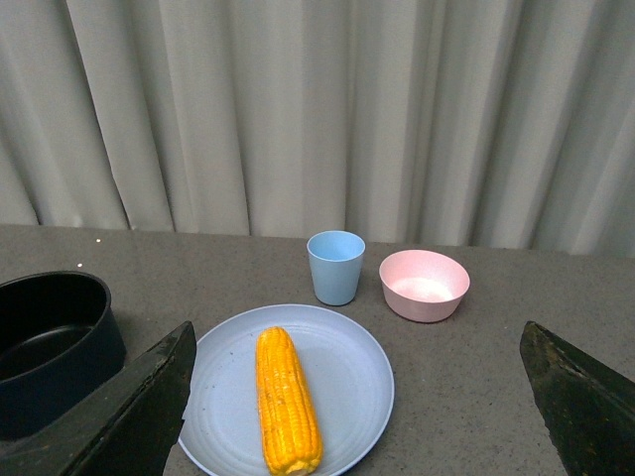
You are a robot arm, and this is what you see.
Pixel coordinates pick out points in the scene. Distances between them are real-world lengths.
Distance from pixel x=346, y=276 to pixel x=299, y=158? 22.4 cm
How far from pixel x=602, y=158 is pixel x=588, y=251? 16.4 cm
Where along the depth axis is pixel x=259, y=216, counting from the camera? 71.3 cm
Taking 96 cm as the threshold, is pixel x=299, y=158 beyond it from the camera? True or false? false
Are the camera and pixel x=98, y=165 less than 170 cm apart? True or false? true
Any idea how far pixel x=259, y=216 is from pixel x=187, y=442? 42.9 cm
